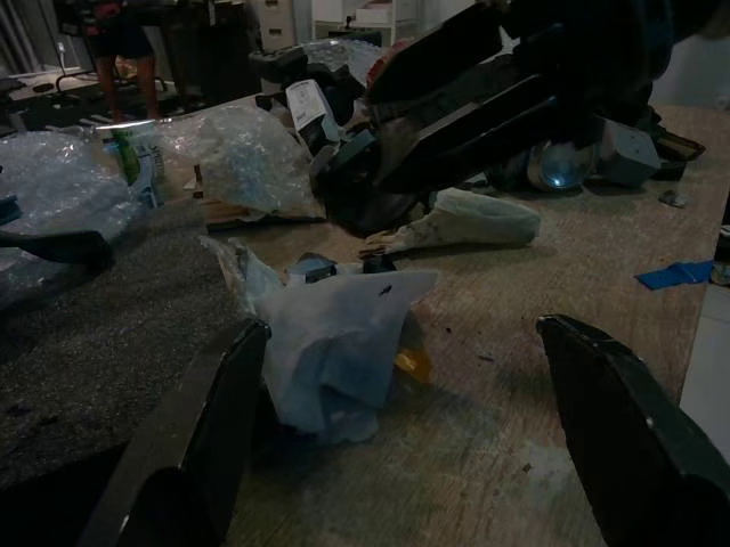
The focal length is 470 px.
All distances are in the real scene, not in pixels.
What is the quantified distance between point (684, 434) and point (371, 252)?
0.842ft

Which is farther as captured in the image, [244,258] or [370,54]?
[370,54]

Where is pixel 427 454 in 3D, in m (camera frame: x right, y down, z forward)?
(0.022, 0.071, 0.182)

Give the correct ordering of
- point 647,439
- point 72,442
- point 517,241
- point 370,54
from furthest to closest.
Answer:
point 370,54 → point 517,241 → point 72,442 → point 647,439

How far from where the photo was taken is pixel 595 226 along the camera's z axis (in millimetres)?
341

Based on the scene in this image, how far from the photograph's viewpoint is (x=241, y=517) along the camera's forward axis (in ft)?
0.534

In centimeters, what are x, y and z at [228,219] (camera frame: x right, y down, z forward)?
(-10.4, -3.9, 34.4)

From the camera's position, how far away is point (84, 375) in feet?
0.459

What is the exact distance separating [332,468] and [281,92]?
1.407ft

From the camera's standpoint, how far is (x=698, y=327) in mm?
241

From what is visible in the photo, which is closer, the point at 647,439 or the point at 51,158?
the point at 647,439

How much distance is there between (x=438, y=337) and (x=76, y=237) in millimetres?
182

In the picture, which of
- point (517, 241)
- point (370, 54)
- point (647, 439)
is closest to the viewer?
point (647, 439)

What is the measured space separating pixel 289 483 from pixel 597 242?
0.844 feet

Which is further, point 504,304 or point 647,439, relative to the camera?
point 504,304

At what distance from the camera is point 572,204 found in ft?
1.220

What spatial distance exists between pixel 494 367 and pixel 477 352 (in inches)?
0.47

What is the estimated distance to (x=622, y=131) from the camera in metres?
0.392

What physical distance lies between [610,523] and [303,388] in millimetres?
119

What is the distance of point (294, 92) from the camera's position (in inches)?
18.00

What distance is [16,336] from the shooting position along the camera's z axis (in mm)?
169

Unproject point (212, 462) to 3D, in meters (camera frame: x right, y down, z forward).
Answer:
(-0.024, 0.029, 0.072)

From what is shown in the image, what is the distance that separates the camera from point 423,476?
0.570ft
